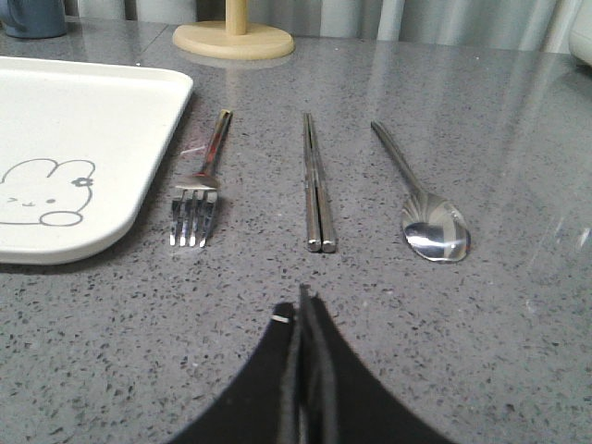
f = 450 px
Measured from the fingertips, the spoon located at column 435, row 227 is 16 centimetres away.
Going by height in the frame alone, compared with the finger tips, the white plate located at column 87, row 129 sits higher.
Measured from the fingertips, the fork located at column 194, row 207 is 14 centimetres away.
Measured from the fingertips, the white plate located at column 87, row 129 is 27 centimetres away.
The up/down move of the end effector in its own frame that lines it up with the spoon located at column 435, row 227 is 3 centimetres down.
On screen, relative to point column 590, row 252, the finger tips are lower.
